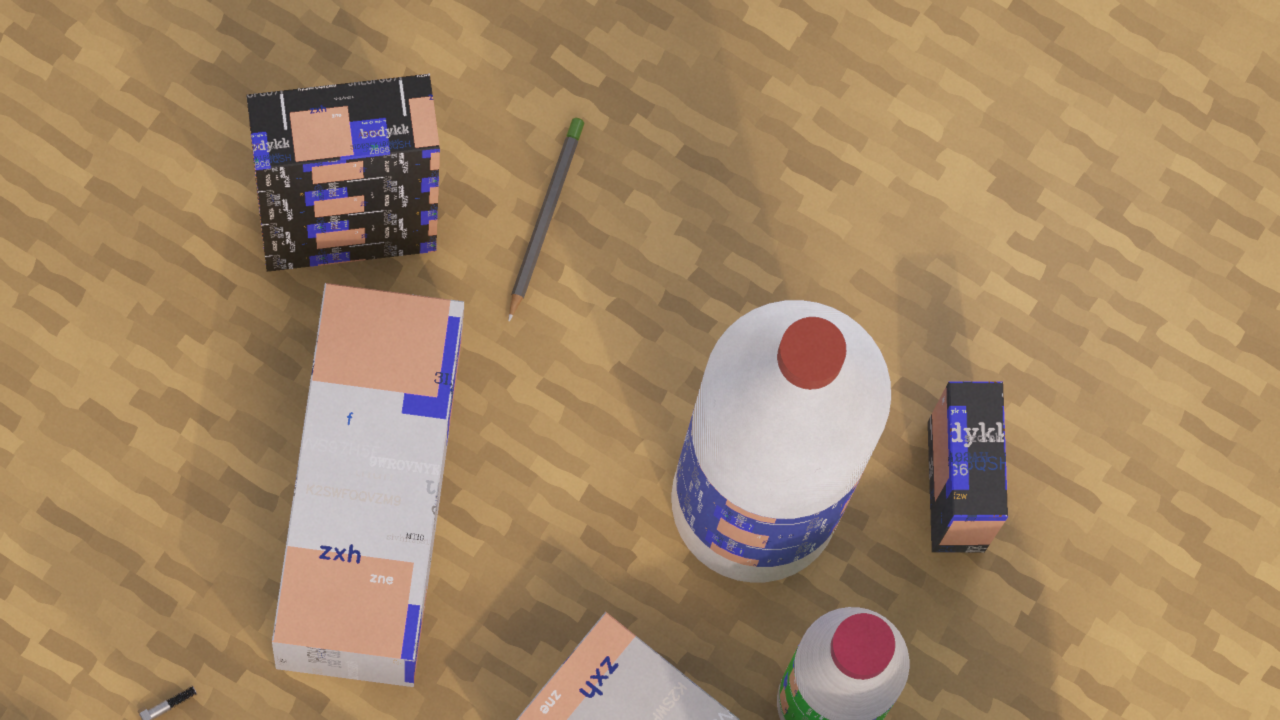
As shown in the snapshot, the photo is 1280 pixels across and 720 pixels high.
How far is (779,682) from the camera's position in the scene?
2165 millimetres

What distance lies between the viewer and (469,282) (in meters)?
2.21

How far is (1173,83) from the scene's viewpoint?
88.92 inches

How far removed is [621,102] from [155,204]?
0.827 ft

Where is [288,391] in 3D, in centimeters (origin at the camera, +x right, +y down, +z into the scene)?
(-18.3, 1.6, 218.9)

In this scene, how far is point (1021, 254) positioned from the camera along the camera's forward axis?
2.23 metres

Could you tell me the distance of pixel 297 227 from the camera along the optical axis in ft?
6.99

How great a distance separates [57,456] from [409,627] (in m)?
0.22

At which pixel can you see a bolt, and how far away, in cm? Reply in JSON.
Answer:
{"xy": [166, 705], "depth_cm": 213.7}

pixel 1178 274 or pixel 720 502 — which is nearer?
pixel 720 502

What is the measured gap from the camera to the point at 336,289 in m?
2.12

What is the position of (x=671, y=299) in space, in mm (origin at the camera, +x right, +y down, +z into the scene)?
(17, -32, 2213)

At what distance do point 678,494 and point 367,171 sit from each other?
0.778 ft

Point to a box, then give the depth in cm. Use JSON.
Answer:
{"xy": [346, 171], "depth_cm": 205.0}

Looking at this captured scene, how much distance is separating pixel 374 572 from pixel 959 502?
294mm

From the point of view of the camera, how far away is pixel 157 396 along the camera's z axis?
7.166ft

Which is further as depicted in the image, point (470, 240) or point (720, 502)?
point (470, 240)

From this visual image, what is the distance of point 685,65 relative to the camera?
2246 millimetres
